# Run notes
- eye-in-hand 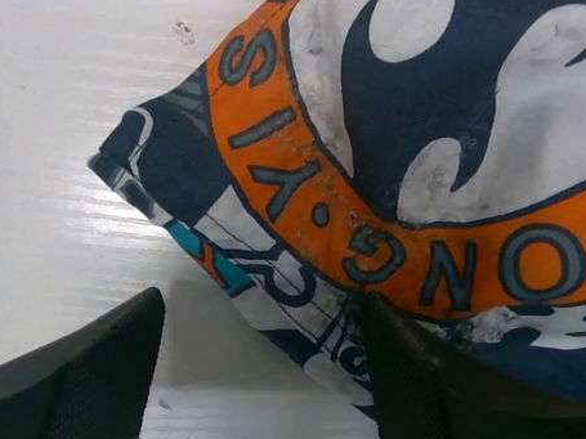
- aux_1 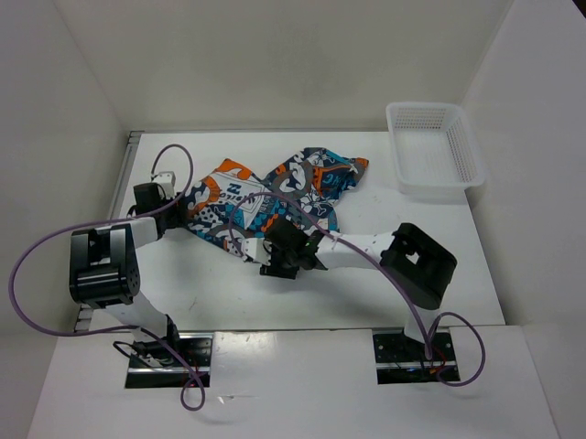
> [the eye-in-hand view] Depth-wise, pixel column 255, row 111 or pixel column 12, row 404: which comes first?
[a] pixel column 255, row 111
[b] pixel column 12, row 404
b
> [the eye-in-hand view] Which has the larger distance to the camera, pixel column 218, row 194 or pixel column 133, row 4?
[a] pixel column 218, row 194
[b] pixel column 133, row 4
b
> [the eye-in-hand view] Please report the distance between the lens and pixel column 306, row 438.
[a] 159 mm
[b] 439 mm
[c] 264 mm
a
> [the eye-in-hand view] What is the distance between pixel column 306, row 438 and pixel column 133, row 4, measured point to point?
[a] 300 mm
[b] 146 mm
b
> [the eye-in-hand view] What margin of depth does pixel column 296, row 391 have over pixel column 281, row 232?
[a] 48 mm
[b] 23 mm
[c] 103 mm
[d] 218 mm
b
